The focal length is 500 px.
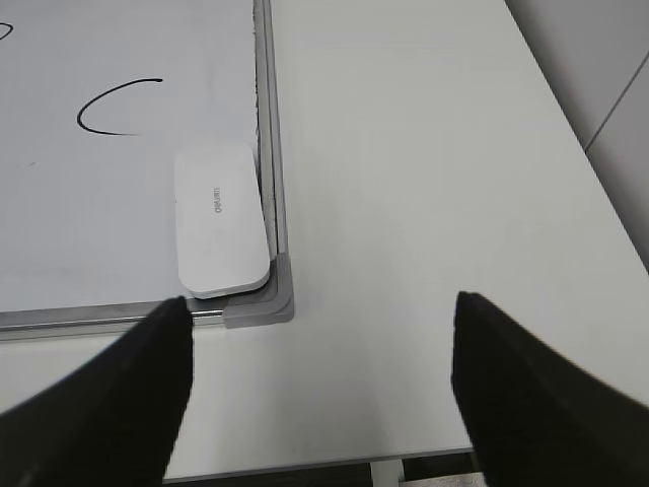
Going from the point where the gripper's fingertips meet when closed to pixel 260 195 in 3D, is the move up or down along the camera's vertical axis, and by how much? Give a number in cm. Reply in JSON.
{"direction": "up", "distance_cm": 4.9}

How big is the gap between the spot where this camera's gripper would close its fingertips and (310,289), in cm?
23.6

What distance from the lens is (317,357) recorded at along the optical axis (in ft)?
1.08

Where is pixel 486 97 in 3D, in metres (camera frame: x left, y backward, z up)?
(-0.154, -0.484, 0.123)

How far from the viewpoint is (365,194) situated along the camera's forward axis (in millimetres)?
409

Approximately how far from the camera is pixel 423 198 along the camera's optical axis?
40.9 centimetres

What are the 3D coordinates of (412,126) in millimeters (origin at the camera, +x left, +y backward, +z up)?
(-78, -458, 91)

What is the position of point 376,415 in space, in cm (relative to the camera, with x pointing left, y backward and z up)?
(-3.1, -30.7, -11.7)

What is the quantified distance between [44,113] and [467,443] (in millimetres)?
431

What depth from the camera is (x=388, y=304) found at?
1.152ft

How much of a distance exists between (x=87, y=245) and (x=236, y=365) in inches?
5.69

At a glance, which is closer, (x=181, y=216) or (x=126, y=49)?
(x=181, y=216)

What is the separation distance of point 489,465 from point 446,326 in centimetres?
24.9

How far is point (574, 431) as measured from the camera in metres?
0.07

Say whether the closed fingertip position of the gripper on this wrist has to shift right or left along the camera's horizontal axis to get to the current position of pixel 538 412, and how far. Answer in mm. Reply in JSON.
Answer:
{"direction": "right", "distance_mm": 34}

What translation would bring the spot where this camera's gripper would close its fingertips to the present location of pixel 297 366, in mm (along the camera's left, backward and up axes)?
(18, -203, -67)

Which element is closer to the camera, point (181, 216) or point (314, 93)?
point (181, 216)

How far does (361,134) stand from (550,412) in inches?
15.39

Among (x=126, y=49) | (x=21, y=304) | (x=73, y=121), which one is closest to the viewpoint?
(x=21, y=304)

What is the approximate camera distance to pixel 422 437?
0.30m

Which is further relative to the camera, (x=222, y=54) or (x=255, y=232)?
(x=222, y=54)

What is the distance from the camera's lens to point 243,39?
0.52 m

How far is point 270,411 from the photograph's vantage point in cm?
30.7

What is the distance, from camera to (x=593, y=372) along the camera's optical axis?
0.32m

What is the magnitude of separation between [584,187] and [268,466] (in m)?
0.33

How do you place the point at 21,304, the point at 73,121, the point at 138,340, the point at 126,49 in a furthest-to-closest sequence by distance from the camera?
the point at 126,49 > the point at 73,121 > the point at 21,304 > the point at 138,340
